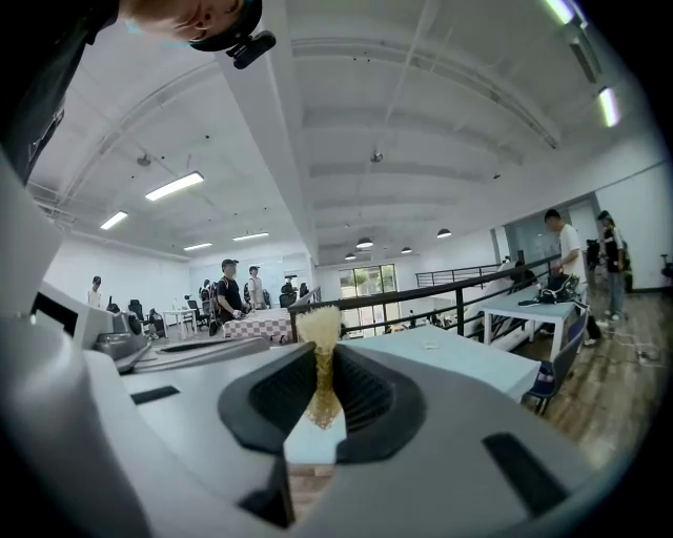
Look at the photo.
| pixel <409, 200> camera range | 470.4 centimetres. |
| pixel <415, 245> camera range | 644.3 centimetres. |
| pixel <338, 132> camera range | 228.4 centimetres. |
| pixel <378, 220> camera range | 596.9 centimetres. |
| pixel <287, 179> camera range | 140.5 centimetres. |
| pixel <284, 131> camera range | 87.1 centimetres. |
